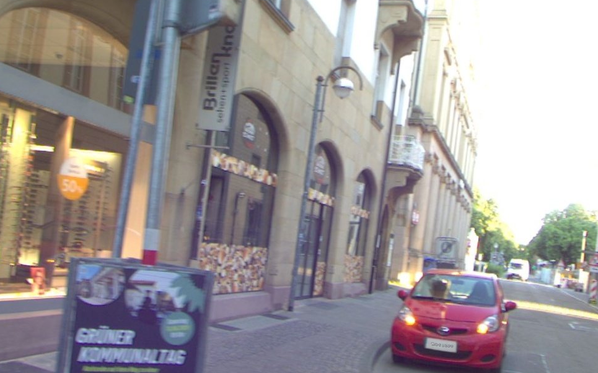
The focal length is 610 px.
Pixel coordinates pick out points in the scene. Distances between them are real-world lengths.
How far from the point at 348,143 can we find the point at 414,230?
13.8m

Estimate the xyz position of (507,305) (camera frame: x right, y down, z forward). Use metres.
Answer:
(3.16, 1.74, 9.12)

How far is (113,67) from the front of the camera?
8.78 m

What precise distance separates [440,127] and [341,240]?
1754 cm

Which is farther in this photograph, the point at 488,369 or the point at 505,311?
the point at 505,311

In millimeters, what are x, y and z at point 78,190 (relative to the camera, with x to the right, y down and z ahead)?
(-2395, 50, 6683)

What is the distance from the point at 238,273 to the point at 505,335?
4.60 m

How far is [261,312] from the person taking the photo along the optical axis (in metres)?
11.2

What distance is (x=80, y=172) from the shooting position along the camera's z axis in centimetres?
669

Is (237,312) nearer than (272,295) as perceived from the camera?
Yes

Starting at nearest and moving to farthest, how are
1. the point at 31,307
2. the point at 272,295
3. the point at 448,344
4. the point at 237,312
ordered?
the point at 31,307, the point at 448,344, the point at 237,312, the point at 272,295

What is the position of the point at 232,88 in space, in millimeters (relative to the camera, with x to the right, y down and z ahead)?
(-890, -1242, 8271)

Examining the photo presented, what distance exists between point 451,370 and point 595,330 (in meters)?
12.8

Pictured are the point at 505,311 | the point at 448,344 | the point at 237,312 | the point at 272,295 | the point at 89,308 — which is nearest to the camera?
the point at 89,308

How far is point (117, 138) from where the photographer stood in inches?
340

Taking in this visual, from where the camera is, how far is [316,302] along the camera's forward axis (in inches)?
574

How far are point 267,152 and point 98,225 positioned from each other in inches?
168

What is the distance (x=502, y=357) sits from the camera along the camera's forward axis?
8218 mm

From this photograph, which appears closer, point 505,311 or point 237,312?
point 505,311

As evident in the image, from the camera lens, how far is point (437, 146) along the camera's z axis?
102ft

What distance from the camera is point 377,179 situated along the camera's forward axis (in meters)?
19.4

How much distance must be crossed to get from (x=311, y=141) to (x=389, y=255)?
10.9 m

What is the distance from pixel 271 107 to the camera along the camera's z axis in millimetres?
11060
